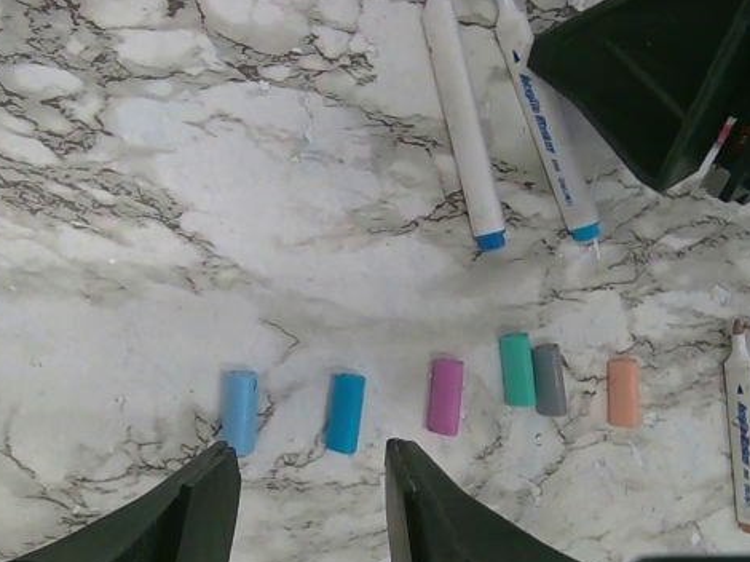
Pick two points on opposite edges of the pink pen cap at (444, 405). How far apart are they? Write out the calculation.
Physical size ~ 3.1 cm
Opposite edges: (442, 435), (449, 358)
Size in the image = sqrt((449 - 442)**2 + (435 - 358)**2) = 77 px
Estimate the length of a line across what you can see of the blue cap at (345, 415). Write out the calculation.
Physical size ~ 3.1 cm
Opposite edges: (341, 451), (350, 374)
Size in the image = sqrt((350 - 341)**2 + (451 - 374)**2) = 78 px
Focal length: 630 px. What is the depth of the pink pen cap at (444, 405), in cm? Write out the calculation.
Distance from the camera = focal length * physical size / size in the image = 630 * 3.1 / 77 = 25.4 cm
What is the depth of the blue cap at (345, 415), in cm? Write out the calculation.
Distance from the camera = focal length * physical size / size in the image = 630 * 3.1 / 78 = 25.0 cm
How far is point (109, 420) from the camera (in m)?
0.23
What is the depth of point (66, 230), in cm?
21.4
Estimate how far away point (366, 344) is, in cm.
25.1
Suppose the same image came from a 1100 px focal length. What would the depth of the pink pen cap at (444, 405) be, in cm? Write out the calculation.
Distance from the camera = focal length * physical size / size in the image = 1100 * 3.1 / 77 = 44.3 cm
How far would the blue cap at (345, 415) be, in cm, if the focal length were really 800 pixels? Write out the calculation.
Distance from the camera = focal length * physical size / size in the image = 800 * 3.1 / 78 = 31.8 cm
